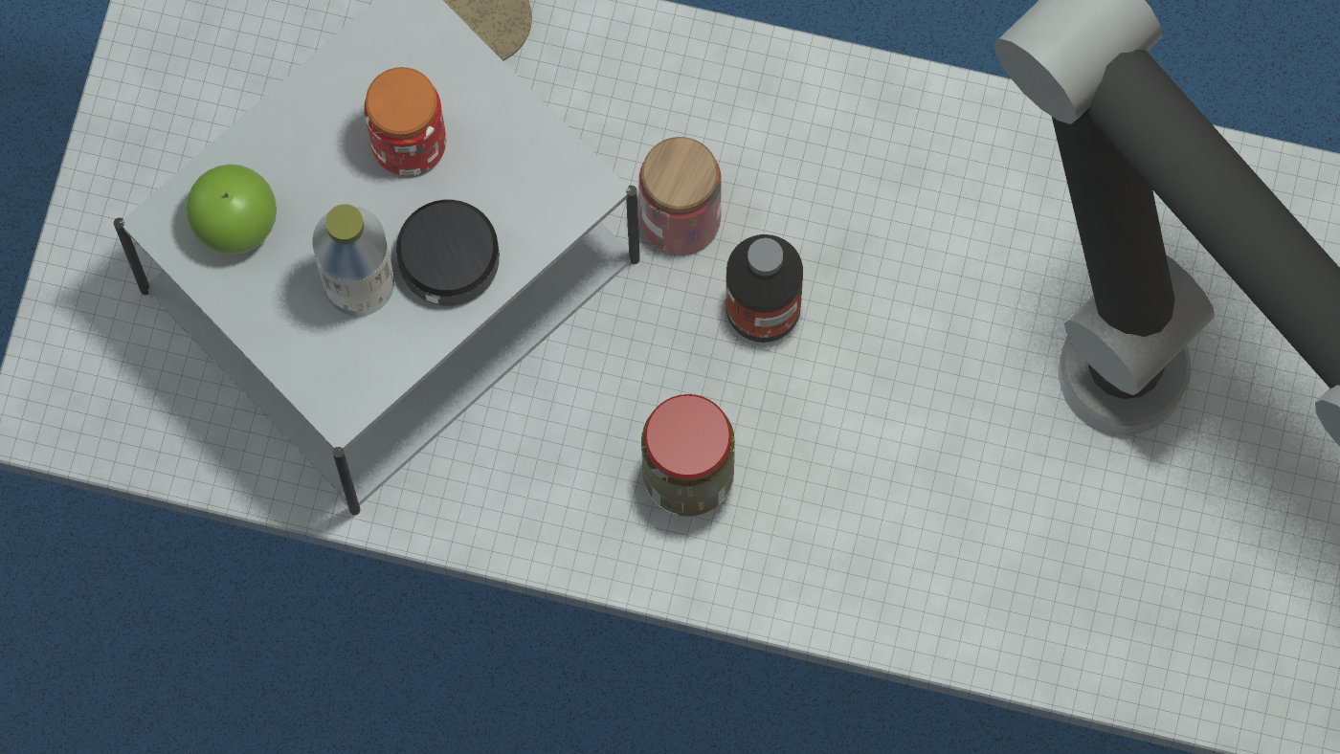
Find the distance between the jar near [405, 121] and the camera. Use a full sentence.
Seen from the camera, the jar near [405, 121] lies at a depth of 3.78 metres.

Ranking pixel [1301, 569] and pixel [1158, 28] by distance from the camera, which comes out farther? Use a full sentence.
As for pixel [1301, 569] and pixel [1158, 28], the farther away is pixel [1301, 569].

Say the depth of the bottle near [764, 288]. Use a full sentence.
The range from the camera to the bottle near [764, 288] is 3.92 metres.

Which one's further back, pixel [1152, 729] or pixel [150, 676]? Use a full sentence.
Between pixel [1152, 729] and pixel [150, 676], the object deeper in the scene is pixel [150, 676].

What's the z-distance of pixel [697, 498] from the camera? Use a full sentence.
Relative to the camera, pixel [697, 498] sits at a depth of 3.93 metres.

